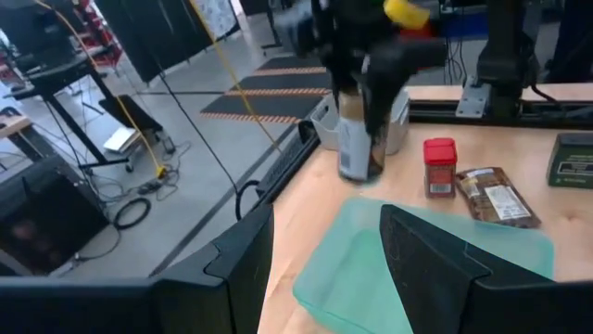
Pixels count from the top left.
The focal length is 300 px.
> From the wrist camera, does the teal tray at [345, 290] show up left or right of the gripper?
The teal tray at [345, 290]? right.
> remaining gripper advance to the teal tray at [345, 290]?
It's 241 millimetres.
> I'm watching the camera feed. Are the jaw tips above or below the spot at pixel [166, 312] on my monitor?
In the picture, the jaw tips are above the spot at pixel [166, 312].
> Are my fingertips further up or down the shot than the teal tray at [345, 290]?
The fingertips are further up in the shot.
